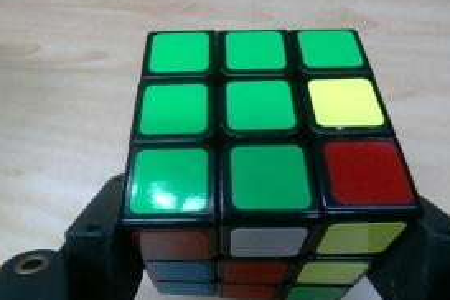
the puzzle cube at (271, 195), width
Report lengths in centimetres.
approximately 5.4 cm
Along the viewing direction, how far away is the puzzle cube at (271, 195)? Report lengths in centimetres.
approximately 6.6 cm
